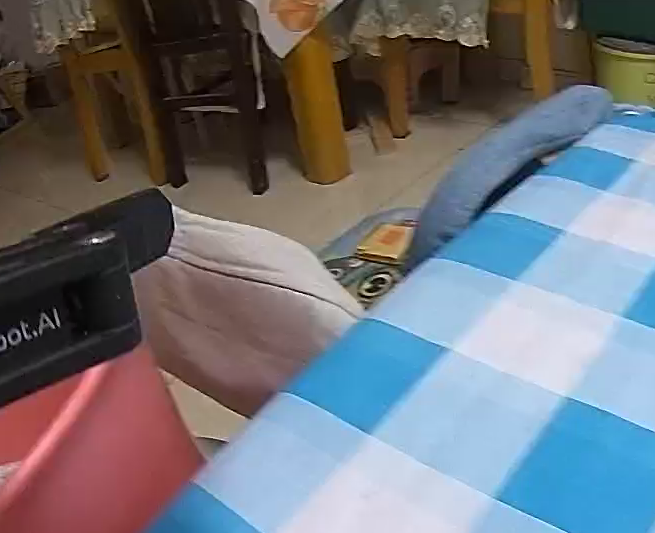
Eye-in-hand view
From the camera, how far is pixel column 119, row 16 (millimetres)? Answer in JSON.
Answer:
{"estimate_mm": 1411}
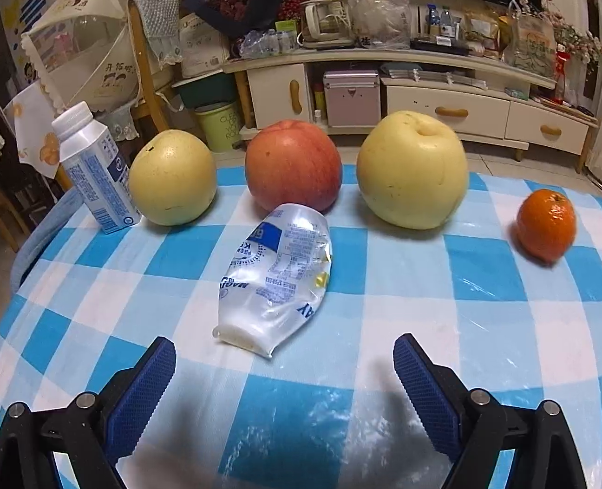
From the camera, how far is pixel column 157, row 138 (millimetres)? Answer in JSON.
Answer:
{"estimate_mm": 209}
